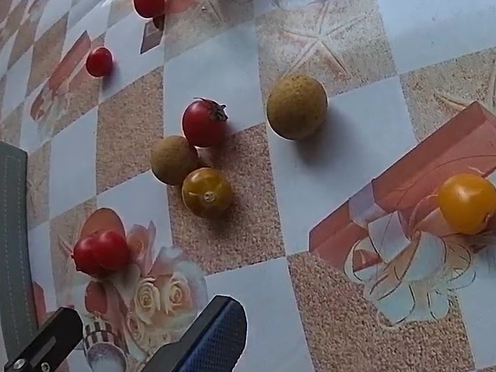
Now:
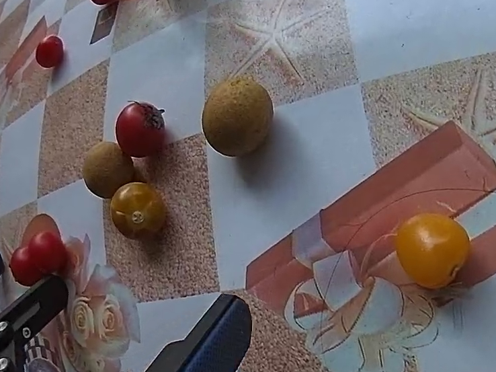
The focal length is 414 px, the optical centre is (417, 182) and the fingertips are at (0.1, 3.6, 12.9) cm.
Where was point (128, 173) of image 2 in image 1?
[194, 162]
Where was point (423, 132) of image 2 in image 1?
[454, 111]
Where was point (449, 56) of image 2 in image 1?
[471, 49]
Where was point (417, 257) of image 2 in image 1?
[456, 207]
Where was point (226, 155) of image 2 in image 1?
[288, 138]
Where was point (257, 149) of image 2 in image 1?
[314, 133]
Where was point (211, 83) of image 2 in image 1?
[266, 81]
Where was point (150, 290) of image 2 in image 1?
[218, 262]
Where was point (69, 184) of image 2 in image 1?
[131, 179]
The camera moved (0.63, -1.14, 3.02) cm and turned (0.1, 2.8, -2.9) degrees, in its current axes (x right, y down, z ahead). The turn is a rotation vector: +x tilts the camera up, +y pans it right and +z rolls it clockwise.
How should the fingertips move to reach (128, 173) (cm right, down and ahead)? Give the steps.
Match in image 1: (194, 162)
Lens distortion: too large to triangulate
Depth by eye ~ 14.2 cm
Right of the camera ~ -12.1 cm
Down from the camera ~ -0.4 cm
From the fingertips = (right, down, depth) - fingertips = (-12.1, -0.4, 14.2) - (0.1, 3.6, 12.9) = (-12.2, -4.0, 1.3) cm
Between the fingers? no
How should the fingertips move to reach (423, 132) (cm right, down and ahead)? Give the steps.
Match in image 1: (454, 111)
Lens distortion: small
Without the rotation = (454, 111) rotated by (-0.1, -2.8, 2.9) degrees = (437, 113)
Parallax in y = 113 - 132 = -19 px
Pixels from centre = 113 - 182 = -69 px
Depth = (focal length * move down - pixels from centre * move ahead) / parallax = (414 * (-1.14) - (-69) * 3.02) / (-19) = (-471.96 - (-208.38)) / (-19) = -263.58 / (-19) = 13.9 cm
Right of the camera = (x - centre x) * depth / focal length = (423 - 417) * 13.9 / 414 = 0.2 cm
Down from the camera = (y - centre y) * depth / focal length = (132 - 182) * 13.9 / 414 = -1.7 cm
From the fingertips = (right, down, depth) - fingertips = (0.2, -1.7, 13.9) - (0.1, 3.6, 12.9) = (0.1, -5.3, 1.0) cm
Between the fingers? no
